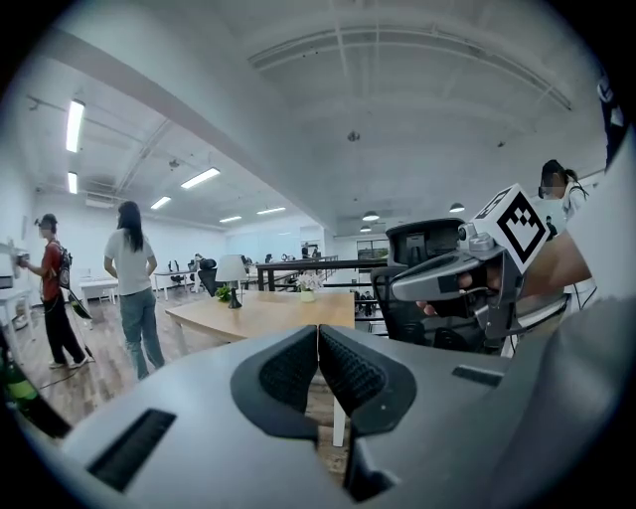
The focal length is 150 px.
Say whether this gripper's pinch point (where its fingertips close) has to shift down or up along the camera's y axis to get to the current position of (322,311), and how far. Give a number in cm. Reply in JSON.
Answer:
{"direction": "down", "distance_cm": 31.8}

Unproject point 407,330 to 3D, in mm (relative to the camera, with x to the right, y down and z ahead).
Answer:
(442, 382, 624)

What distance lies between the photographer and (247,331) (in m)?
0.647

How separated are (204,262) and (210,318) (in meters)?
1.603

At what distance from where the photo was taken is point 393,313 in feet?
2.187

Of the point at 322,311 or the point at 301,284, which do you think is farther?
the point at 301,284

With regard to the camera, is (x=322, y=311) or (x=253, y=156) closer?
(x=322, y=311)

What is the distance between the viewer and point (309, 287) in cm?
110.5

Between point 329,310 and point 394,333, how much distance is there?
40.2 cm

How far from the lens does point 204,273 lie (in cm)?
185.5

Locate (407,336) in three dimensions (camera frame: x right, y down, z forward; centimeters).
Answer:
(45.0, 41.8, 62.7)

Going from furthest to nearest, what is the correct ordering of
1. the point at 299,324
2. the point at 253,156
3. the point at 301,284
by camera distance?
1. the point at 253,156
2. the point at 301,284
3. the point at 299,324

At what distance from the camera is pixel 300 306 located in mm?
1017

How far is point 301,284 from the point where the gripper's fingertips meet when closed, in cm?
106.3

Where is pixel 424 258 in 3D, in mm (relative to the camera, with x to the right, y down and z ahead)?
(364, 21, 448)

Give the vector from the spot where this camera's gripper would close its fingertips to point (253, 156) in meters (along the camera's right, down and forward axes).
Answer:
(-0.744, -1.170, 1.383)

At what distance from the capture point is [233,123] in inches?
42.58

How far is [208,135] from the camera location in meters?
0.987

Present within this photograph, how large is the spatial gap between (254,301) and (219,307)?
0.929ft

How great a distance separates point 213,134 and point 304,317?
1.706 metres

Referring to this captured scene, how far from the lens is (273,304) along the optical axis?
1075mm

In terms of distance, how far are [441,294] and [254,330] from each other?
763 millimetres

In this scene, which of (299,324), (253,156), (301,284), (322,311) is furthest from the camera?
(253,156)

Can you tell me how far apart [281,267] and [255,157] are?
4.394 feet

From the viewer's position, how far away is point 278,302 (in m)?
1.127
